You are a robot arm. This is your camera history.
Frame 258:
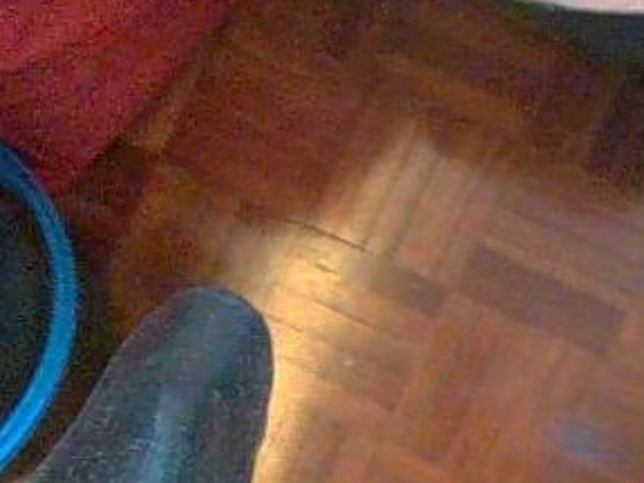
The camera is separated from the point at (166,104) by 68 cm.
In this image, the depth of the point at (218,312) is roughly 10 cm.
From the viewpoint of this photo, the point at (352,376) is 65 cm away.
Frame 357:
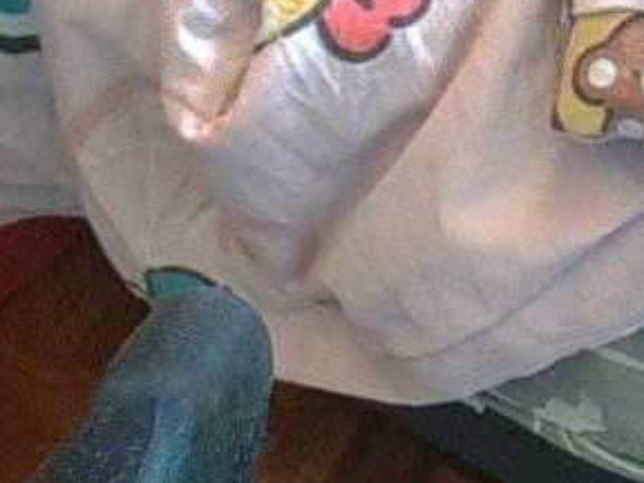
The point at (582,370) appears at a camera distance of 40 cm.
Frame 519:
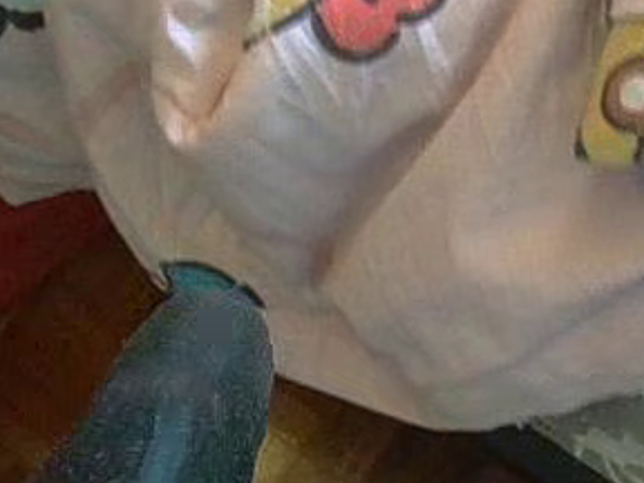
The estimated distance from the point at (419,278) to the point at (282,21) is 9 cm.
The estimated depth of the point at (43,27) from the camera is 38 cm.
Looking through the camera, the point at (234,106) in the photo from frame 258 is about 67 cm away.
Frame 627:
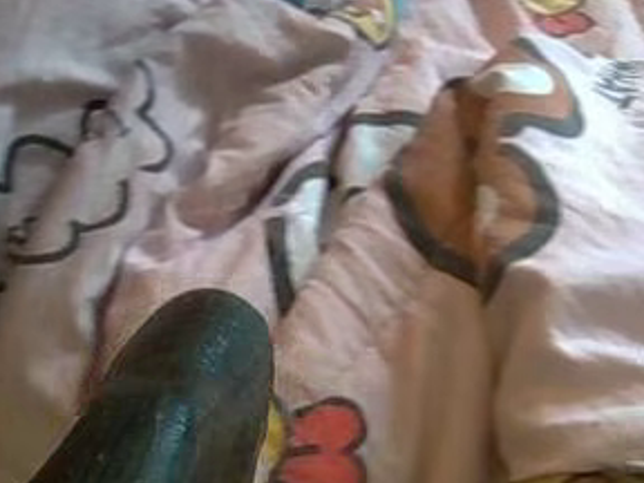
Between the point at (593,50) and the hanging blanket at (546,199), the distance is 27 cm.
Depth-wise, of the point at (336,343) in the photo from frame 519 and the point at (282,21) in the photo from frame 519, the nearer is the point at (282,21) in the photo from frame 519.
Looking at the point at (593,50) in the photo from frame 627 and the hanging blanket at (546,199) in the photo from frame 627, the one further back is the point at (593,50) in the photo from frame 627.
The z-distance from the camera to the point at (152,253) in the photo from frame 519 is 41 cm.
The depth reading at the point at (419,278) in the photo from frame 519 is 30 cm.
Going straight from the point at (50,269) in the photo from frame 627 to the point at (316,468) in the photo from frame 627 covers 14 cm.
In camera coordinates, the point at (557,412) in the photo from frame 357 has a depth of 43 cm.
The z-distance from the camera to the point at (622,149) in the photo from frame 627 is 39 cm.
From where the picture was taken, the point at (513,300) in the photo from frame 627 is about 31 cm away.
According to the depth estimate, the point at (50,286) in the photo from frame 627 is 36 cm from the camera.
